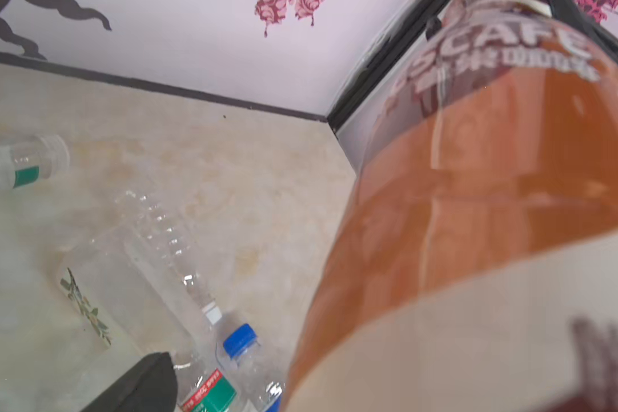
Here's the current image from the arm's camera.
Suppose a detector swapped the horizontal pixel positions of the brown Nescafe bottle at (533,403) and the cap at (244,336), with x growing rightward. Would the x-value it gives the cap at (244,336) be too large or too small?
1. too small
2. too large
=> 2
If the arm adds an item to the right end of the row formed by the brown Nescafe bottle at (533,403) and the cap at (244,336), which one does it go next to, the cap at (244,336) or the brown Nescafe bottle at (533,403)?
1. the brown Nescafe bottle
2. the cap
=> 1
